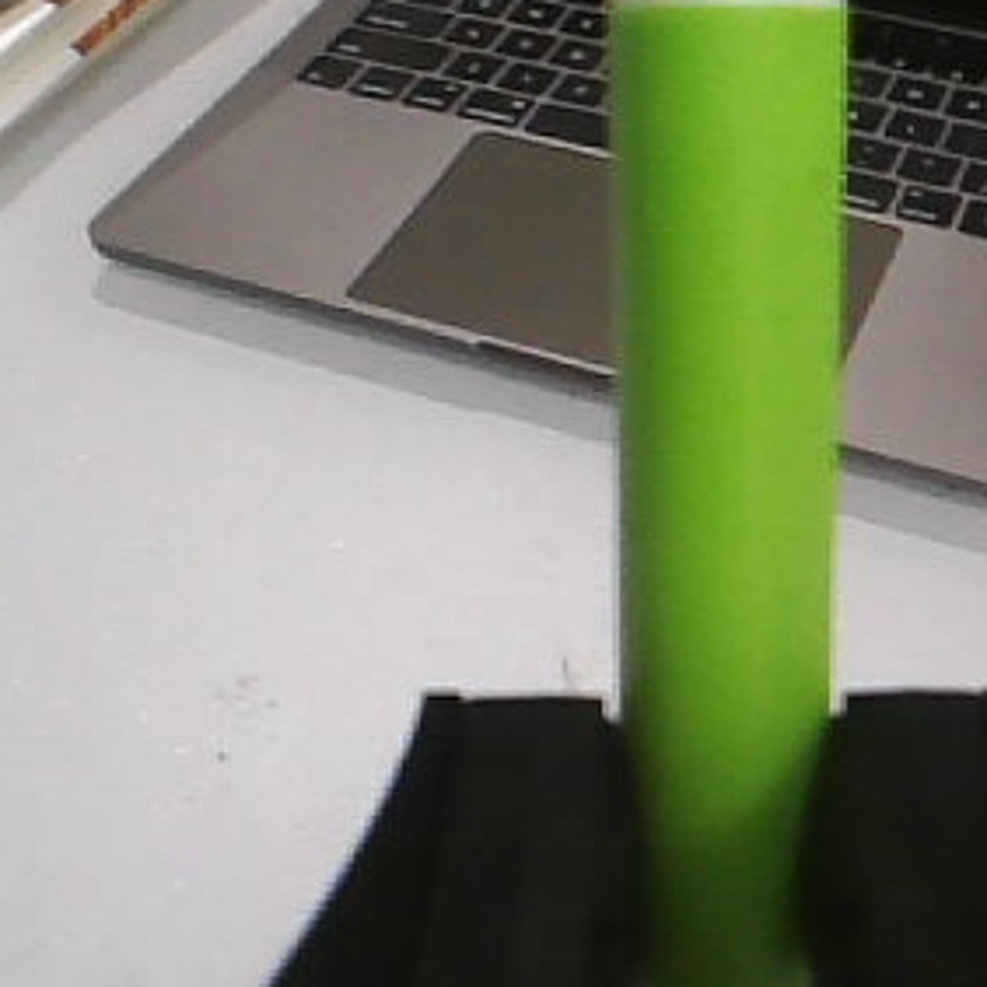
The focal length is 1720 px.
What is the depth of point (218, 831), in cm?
36.1
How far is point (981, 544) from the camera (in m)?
0.42
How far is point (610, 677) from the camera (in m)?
0.39
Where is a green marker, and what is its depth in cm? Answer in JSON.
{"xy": [726, 12], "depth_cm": 9.6}
